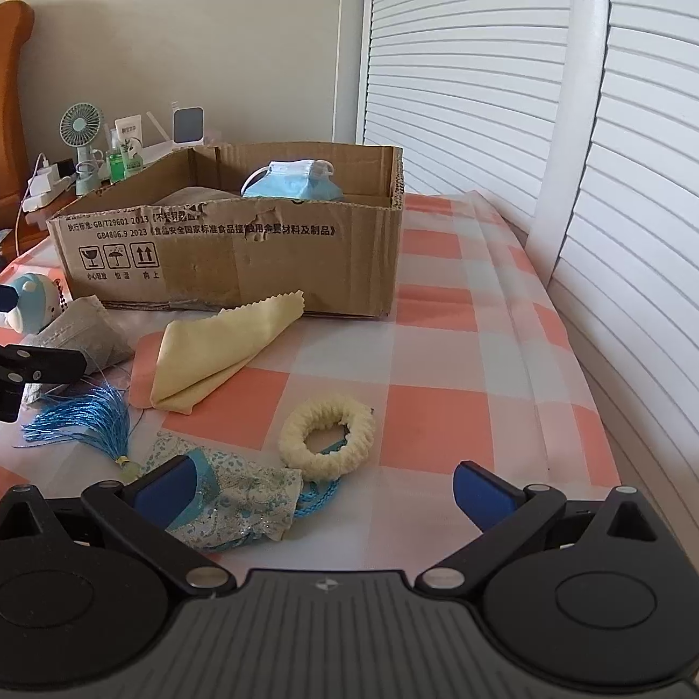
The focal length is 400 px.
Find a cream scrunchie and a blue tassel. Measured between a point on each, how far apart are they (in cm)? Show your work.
Cream scrunchie: at (320, 413), depth ≈ 19.2 cm
Blue tassel: at (93, 418), depth ≈ 19.1 cm
Difference in the image plane ≈ 12.4 cm
Depth difference = 19.2 − 19.1 = 0.1 cm
Distance = √(difference in the image plane² + depth difference²) = √(12.4² + 0.1²) = 12.4 cm
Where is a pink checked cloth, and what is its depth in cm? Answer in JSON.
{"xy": [469, 370], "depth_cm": 22.6}
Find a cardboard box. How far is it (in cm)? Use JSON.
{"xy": [227, 253], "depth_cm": 23.4}
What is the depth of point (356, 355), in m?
0.238
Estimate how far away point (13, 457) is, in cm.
17.0
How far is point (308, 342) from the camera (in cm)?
24.6
